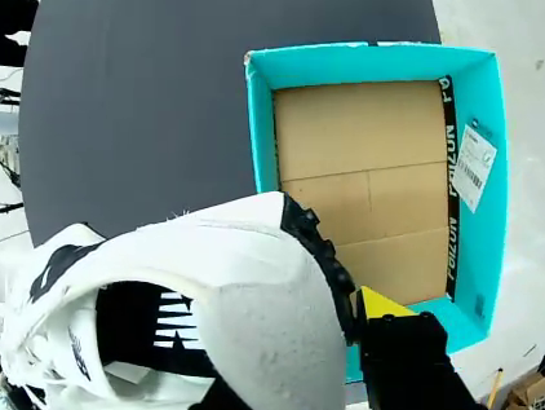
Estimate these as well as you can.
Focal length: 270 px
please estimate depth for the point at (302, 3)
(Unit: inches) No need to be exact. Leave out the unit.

14

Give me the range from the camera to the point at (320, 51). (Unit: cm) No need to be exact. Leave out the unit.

23

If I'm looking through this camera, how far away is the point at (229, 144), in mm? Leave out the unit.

405

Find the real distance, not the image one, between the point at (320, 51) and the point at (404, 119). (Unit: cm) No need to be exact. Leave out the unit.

21

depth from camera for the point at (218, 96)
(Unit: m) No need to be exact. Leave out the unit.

0.39

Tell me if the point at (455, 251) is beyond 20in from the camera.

no

